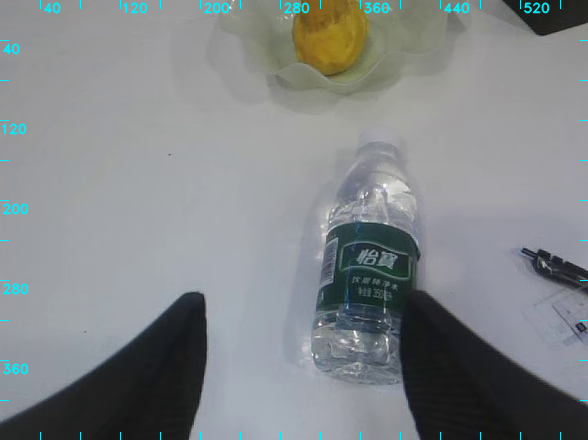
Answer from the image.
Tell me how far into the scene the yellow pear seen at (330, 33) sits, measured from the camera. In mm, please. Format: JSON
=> {"estimate_mm": 388}
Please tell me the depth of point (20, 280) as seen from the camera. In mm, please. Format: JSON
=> {"estimate_mm": 354}
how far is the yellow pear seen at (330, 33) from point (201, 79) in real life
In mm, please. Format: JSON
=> {"estimate_mm": 144}
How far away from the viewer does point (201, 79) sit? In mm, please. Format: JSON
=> {"estimate_mm": 457}
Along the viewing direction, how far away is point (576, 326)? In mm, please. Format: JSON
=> {"estimate_mm": 284}
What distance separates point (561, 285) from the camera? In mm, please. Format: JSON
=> {"estimate_mm": 300}
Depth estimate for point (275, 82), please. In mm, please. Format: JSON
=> {"estimate_mm": 442}
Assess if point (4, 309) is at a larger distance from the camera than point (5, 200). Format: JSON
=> {"estimate": false}
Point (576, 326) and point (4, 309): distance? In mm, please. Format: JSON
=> {"estimate_mm": 397}
